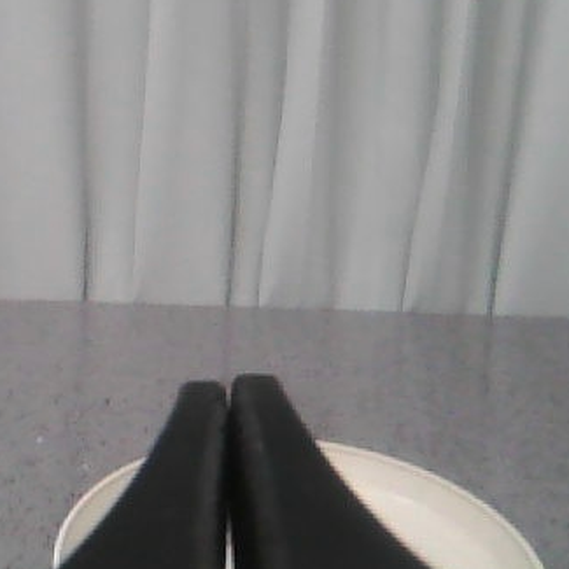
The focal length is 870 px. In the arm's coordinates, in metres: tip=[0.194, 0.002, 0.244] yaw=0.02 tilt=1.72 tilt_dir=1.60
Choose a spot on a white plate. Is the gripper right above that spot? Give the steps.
White plate: at (442, 522)
Going straight down, the gripper lands: below the image
Gap right in the image: about 0.115 m
Gap up in the image: about 0.247 m
Image right, in the arm's axes = (cos(yaw), sin(yaw)) = (cos(0.02), sin(0.02)) = (1.000, 0.020)
Image up, in the arm's axes = (-sin(yaw), cos(yaw)) = (-0.020, 1.000)
Move = gap right * image right + gap up * image up = 0.115 * (1.000, 0.020) + 0.247 * (-0.020, 1.000) = (0.110, 0.249) m
Target = tip + move = (0.194, 0.002) + (0.110, 0.249) = (0.304, 0.251) m
Distance to move = sqrt(0.110^2 + 0.249^2) = 0.272 m
Lined up (within 0.02 m)? 0.272 >= 0.02, so no
